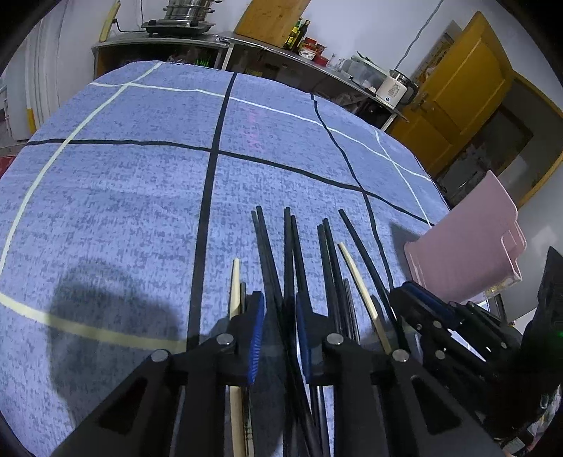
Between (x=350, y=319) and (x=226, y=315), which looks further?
(x=350, y=319)

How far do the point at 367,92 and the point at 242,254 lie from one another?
1.264m

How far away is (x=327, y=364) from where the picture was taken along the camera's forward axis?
68 millimetres

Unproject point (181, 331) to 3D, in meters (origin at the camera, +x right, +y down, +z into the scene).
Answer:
(-0.052, 0.048, 0.101)

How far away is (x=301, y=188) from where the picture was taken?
197mm

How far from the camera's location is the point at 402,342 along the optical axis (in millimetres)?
149

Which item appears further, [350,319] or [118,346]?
[350,319]

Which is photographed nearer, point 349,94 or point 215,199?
point 215,199

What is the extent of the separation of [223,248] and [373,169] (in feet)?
0.878

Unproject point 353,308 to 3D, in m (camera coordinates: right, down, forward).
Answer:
(0.055, 0.050, 0.148)

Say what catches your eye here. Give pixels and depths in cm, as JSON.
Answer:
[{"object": "blue checked tablecloth", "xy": [141, 197], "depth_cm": 12.8}]

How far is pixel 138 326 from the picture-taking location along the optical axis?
0.091m

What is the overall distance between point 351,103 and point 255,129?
1.428 meters

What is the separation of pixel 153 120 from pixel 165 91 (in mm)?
92

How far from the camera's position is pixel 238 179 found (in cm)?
17.3

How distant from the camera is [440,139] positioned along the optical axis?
1.239 metres

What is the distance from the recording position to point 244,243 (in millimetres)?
144

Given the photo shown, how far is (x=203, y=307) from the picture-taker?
0.112 m
